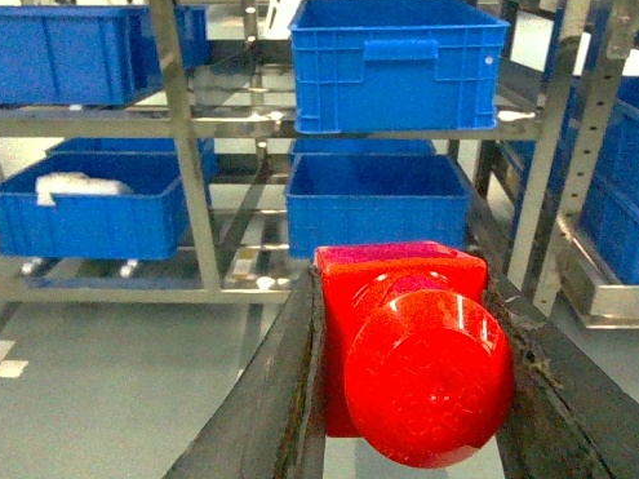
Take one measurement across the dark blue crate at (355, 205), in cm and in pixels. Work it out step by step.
Real size: about 40.7 cm
Edges: (287, 205), (467, 205)
Size in the image = 467 - 287 = 180 px
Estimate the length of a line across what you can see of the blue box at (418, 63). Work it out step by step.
Real size: about 30.6 cm
Edges: (294, 67), (497, 61)
Size in the image = sqrt((497 - 294)^2 + (67 - 61)^2) = 203 px
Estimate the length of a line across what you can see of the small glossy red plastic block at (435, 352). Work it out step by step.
Real size: about 2.7 cm
Edges: (327, 360), (509, 348)
Size in the image = sqrt((509 - 327)^2 + (360 - 348)^2) = 182 px
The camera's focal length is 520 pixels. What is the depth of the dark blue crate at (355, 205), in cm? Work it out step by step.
Depth = focal length * real size / size in the image = 520 * 40.7 / 180 = 117.6 cm
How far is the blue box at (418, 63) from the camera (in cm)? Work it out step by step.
Depth = focal length * real size / size in the image = 520 * 30.6 / 203 = 78.4 cm
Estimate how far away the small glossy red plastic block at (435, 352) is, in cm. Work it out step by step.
Depth = focal length * real size / size in the image = 520 * 2.7 / 182 = 7.7 cm
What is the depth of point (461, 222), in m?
1.189
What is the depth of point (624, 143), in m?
1.017
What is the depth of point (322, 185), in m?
1.487
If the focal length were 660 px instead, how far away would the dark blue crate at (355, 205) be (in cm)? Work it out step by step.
Depth = focal length * real size / size in the image = 660 * 40.7 / 180 = 149.2 cm
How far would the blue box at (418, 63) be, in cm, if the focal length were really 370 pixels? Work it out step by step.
Depth = focal length * real size / size in the image = 370 * 30.6 / 203 = 55.8 cm
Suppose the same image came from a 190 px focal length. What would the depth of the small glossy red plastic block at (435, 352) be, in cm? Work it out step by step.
Depth = focal length * real size / size in the image = 190 * 2.7 / 182 = 2.8 cm
